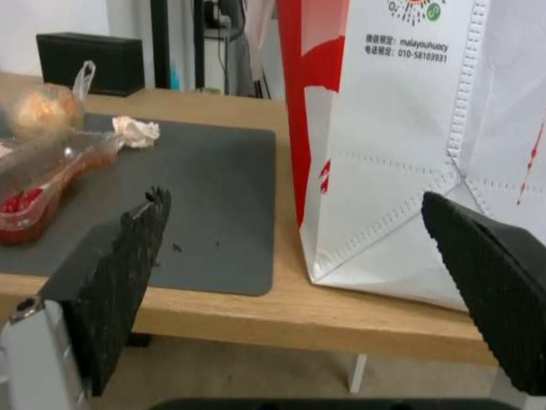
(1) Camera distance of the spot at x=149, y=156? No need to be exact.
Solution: 48 cm.
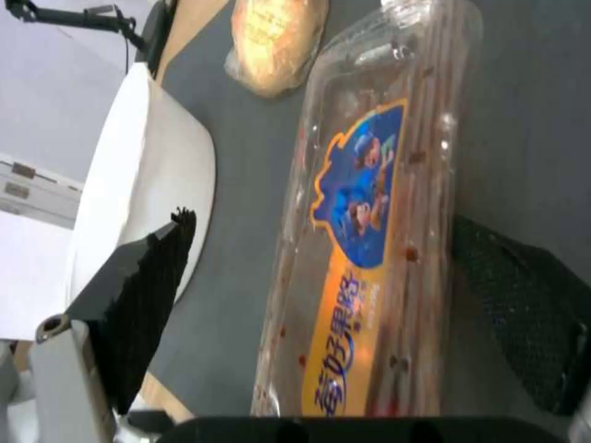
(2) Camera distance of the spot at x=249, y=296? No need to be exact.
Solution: 26 cm.
